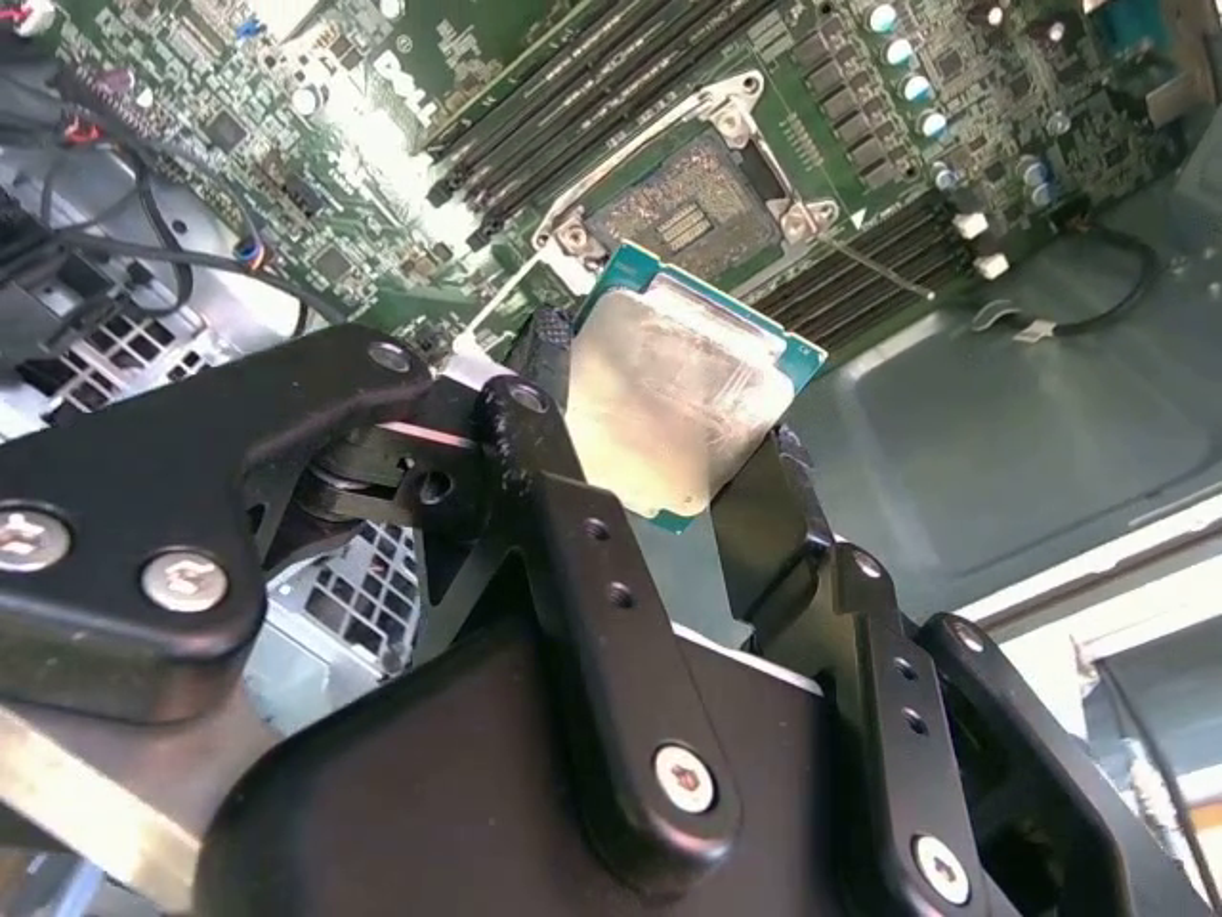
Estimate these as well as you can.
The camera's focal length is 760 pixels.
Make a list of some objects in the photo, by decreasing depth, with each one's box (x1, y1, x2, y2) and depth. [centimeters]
black cable: [136, 160, 195, 317]; 29.5 cm
black RAM slot: [470, 0, 775, 248]; 28.4 cm
black cable: [59, 231, 348, 323]; 27.8 cm
green computer motherboard: [53, 0, 1180, 352]; 27.8 cm
black RAM slot: [430, 0, 670, 176]; 27.1 cm
black cable: [128, 138, 265, 248]; 27.1 cm
black RAM slot: [464, 0, 716, 201]; 25.4 cm
black cable: [1054, 224, 1161, 336]; 25.1 cm
black cable: [46, 288, 115, 355]; 24.5 cm

